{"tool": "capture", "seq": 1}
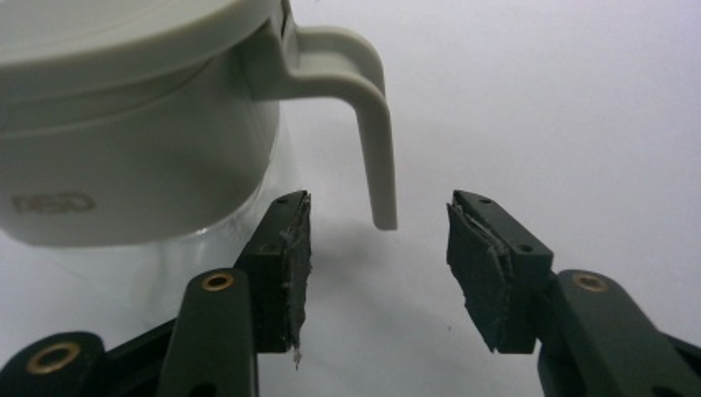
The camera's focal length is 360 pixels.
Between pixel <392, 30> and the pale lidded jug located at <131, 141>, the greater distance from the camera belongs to pixel <392, 30>.
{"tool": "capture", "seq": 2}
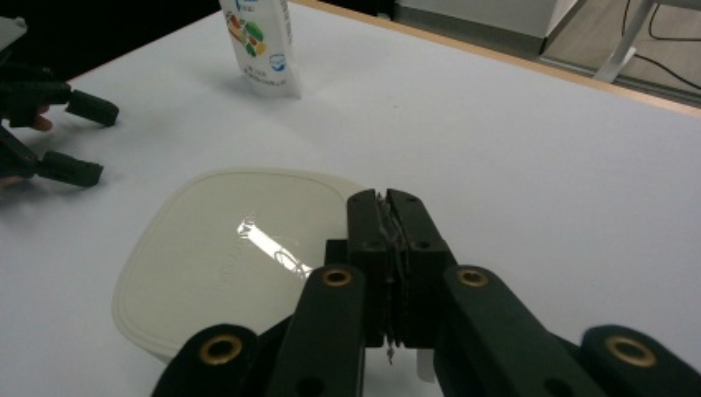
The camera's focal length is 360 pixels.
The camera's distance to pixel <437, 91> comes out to 14.1 in.
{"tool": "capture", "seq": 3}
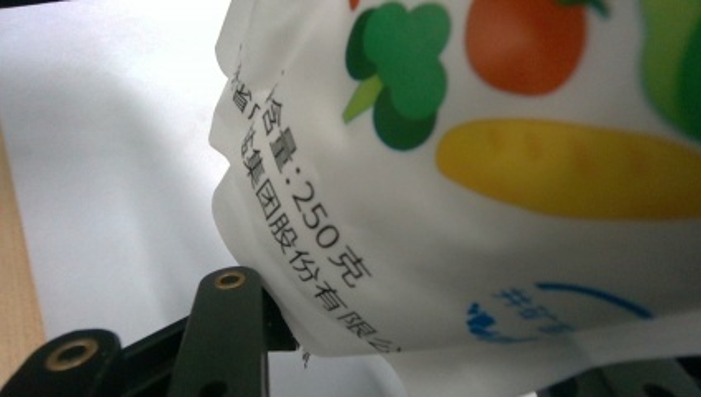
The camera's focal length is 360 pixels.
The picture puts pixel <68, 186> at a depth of 6.2 in.
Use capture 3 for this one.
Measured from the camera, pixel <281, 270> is 3.0 in away.
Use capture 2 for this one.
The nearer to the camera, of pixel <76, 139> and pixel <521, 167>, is pixel <521, 167>.
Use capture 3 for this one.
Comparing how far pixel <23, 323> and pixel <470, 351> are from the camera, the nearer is pixel <470, 351>.
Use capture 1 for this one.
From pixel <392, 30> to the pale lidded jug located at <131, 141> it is 9.7 in.
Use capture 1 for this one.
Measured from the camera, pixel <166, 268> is 6.2 in away.
